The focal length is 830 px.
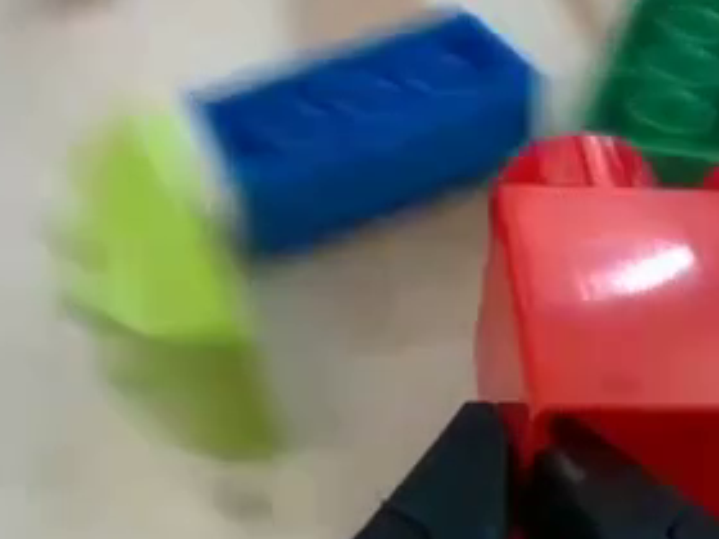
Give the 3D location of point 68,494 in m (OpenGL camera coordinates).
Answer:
(-0.046, -0.036, -0.136)

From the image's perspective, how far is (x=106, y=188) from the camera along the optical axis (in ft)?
0.451

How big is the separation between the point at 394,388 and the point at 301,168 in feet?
0.146

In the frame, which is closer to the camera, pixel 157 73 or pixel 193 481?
pixel 193 481

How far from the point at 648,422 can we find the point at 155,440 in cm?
8.4

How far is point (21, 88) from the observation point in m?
0.227

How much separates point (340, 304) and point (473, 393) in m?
0.033

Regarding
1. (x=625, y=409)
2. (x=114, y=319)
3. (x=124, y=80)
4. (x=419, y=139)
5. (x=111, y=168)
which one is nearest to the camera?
(x=625, y=409)

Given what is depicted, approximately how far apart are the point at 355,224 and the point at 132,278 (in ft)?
0.189

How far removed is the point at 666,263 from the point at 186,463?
3.20 inches

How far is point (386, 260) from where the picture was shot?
16.3 centimetres

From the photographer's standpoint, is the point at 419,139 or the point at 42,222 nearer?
the point at 419,139

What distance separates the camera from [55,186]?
0.639 ft

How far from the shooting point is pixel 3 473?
0.140m

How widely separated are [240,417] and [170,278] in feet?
0.080

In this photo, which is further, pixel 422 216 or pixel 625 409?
pixel 422 216

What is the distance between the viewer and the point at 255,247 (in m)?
0.166

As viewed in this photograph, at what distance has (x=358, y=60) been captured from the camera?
16.8cm

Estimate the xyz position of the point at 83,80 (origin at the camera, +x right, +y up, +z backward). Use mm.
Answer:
(-71, 49, -227)

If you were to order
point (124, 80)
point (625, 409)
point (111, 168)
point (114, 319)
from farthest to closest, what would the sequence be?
point (124, 80) → point (111, 168) → point (114, 319) → point (625, 409)

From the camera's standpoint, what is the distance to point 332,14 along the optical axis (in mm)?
235

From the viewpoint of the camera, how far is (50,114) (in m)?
0.216

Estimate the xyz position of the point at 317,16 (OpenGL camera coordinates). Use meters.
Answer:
(-0.011, 0.070, -0.235)
